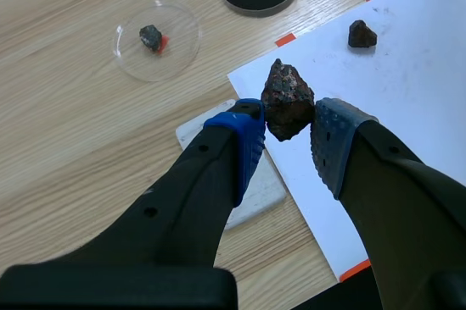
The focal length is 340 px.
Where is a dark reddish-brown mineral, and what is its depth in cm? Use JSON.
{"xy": [362, 37], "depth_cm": 30.2}
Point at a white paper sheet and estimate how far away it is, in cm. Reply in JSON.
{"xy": [442, 80], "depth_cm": 29.7}
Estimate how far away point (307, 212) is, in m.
0.278
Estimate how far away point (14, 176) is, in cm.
31.3
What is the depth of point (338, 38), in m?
0.319
